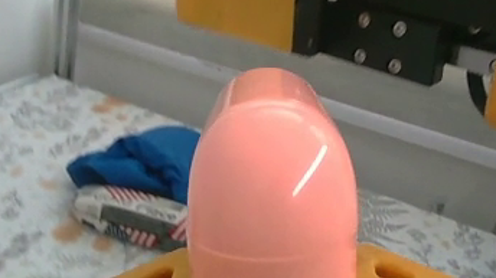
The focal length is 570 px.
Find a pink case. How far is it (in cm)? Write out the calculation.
Pixel: (274, 215)
Edges: (188, 241), (355, 241)
Size in the image = 355 - 188 = 167 px
Actual size: about 2.0 cm
Distance = focal length * actual size / size in the image = 570 * 2.0 / 167 = 6.8 cm
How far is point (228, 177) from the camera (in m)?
0.065
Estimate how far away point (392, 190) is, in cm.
86.8
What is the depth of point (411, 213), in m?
0.725
